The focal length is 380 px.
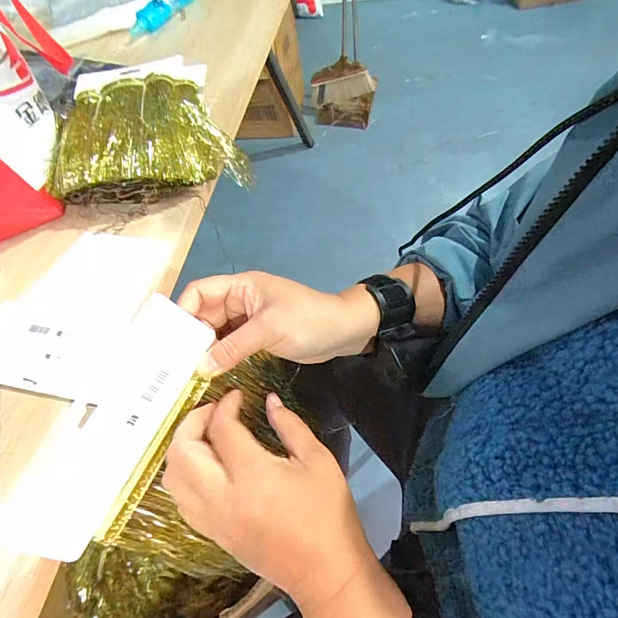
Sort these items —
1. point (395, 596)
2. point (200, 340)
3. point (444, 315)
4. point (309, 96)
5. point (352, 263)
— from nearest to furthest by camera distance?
1. point (395, 596)
2. point (200, 340)
3. point (444, 315)
4. point (352, 263)
5. point (309, 96)

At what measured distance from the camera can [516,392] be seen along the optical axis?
219mm

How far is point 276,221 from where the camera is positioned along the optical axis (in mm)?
1527

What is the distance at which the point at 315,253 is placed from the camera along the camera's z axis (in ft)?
4.882

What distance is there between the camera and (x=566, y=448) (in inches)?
7.50

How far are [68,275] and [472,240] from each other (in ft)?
1.479

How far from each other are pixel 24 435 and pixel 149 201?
1.011 feet

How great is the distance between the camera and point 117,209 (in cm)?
51.1

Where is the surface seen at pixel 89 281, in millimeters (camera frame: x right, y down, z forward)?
(-257, -32, 450)

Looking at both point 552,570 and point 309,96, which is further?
point 309,96

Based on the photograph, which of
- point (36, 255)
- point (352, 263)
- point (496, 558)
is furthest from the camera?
point (352, 263)

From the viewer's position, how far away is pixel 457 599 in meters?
0.281

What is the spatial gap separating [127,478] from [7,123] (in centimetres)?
49.3

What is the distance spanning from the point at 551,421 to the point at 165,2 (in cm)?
112.3

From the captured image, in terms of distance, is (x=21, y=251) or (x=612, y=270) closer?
(x=612, y=270)

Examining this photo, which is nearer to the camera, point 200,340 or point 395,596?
point 395,596

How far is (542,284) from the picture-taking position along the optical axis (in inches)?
8.19

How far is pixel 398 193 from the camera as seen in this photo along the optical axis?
1.550m

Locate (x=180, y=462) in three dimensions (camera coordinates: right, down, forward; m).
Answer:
(-0.077, 0.093, 0.231)

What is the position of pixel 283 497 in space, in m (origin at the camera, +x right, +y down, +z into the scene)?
(-0.015, 0.108, 0.219)

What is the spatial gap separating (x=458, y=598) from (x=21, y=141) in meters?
0.678

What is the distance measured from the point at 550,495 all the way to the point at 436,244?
0.224 m

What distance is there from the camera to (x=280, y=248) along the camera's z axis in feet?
4.845
